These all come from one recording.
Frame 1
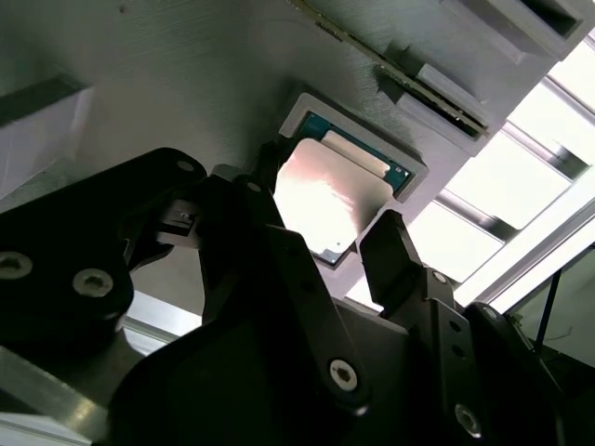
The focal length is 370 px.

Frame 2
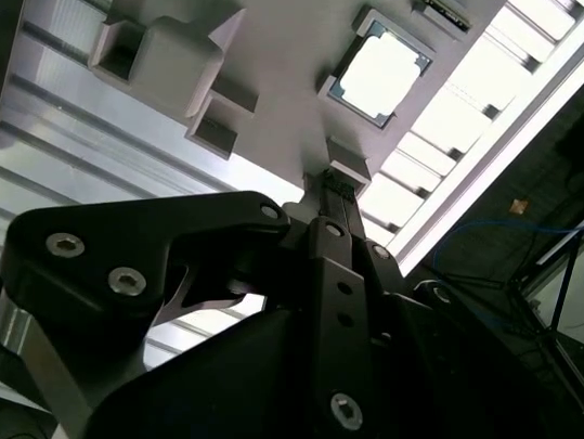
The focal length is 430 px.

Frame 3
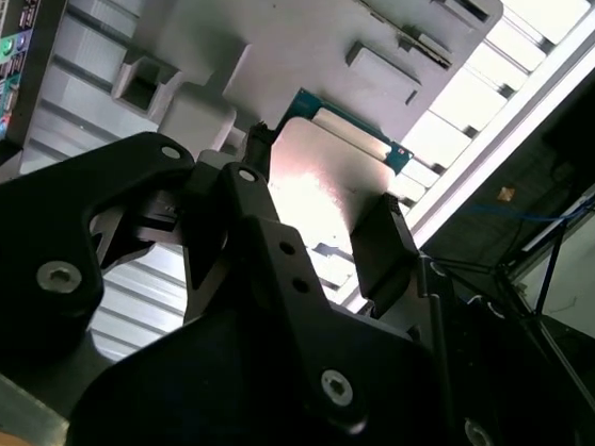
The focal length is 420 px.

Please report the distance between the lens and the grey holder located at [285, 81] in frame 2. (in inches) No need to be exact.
Looks like 12 inches.
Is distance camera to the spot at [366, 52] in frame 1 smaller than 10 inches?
yes
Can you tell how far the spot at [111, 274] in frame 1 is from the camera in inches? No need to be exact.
Roughly 3 inches.
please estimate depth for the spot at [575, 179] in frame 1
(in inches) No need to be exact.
Close to 6 inches.
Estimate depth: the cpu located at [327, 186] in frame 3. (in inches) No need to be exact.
Depth: 6 inches.
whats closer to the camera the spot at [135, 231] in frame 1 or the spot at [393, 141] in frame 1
That would be the spot at [135, 231] in frame 1.
